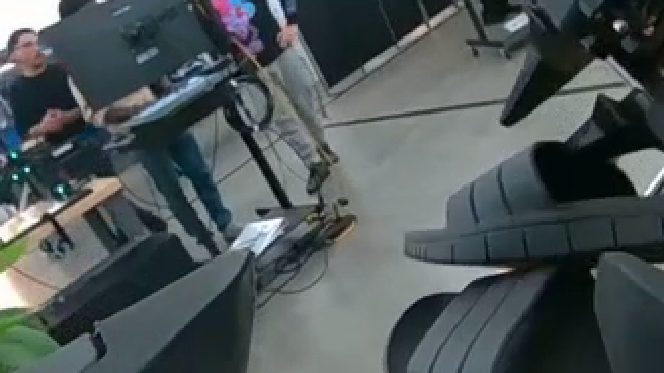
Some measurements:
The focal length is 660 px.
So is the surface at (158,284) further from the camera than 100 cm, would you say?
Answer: Yes.
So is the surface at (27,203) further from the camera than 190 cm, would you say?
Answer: Yes.
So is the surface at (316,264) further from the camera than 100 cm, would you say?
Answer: Yes.
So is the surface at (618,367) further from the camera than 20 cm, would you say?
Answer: No.
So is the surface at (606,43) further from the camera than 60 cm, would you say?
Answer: No.
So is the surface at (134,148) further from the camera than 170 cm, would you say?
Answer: Yes.
